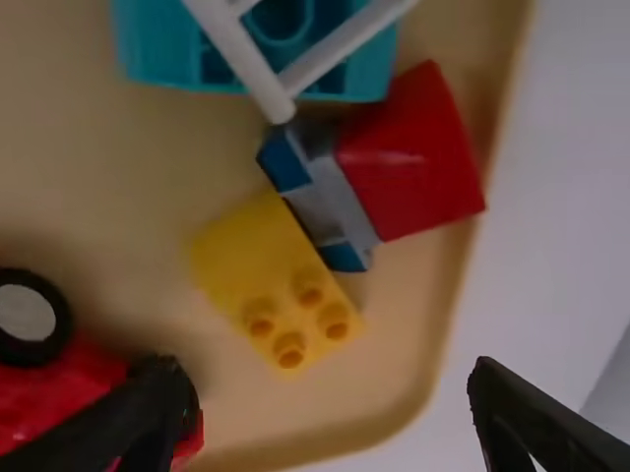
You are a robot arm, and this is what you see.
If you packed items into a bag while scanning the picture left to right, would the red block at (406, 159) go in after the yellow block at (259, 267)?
Yes
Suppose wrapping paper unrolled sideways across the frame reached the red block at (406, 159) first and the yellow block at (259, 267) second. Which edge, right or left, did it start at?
Right
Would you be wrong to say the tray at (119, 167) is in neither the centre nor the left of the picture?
Yes
